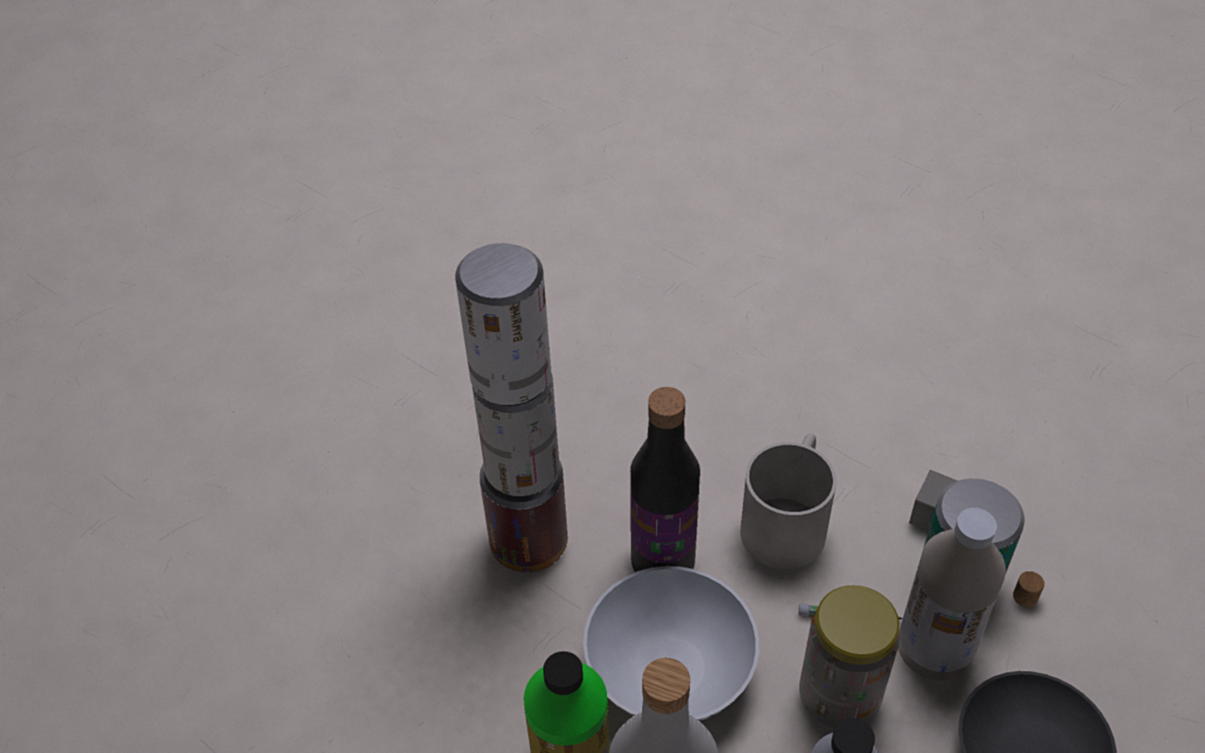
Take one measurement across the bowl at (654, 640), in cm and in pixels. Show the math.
Physical size ≈ 14.9 cm
Edge pixels: (583, 636), (758, 648)
Apparent size = sqrt((758 - 583)^2 + (648 - 636)^2) = 175 px
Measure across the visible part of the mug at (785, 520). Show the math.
Physical size ≈ 11.6 cm
Edge pixels: (781, 569), (794, 442)
Apparent size = sqrt((794 - 781)^2 + (569 - 442)^2) = 128 px
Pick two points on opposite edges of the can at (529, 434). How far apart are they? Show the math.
Physical size ≈ 6.4 cm
Edge pixels: (480, 442), (556, 431)
Apparent size = sqrt((556 - 480)^2 + (442 - 431)^2) = 77 px
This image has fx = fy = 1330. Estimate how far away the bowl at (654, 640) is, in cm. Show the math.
Distance = focal length * physical size / apparent size = 1330 * 14.9 / 175 = 113.2 cm
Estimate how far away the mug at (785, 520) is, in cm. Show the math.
Distance = focal length * physical size / apparent size = 1330 * 11.6 / 128 = 120.5 cm
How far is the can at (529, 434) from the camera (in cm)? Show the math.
Distance = focal length * physical size / apparent size = 1330 * 6.4 / 77 = 110.5 cm
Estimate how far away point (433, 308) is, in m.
1.455
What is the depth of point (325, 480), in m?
1.305
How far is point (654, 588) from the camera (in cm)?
118.2
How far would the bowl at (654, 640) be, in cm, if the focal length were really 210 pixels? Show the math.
Distance = focal length * physical size / apparent size = 210 * 14.9 / 175 = 17.9 cm
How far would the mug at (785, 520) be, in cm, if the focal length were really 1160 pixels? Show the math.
Distance = focal length * physical size / apparent size = 1160 * 11.6 / 128 = 105.1 cm
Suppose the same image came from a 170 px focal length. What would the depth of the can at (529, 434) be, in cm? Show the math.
Distance = focal length * physical size / apparent size = 170 * 6.4 / 77 = 14.1 cm
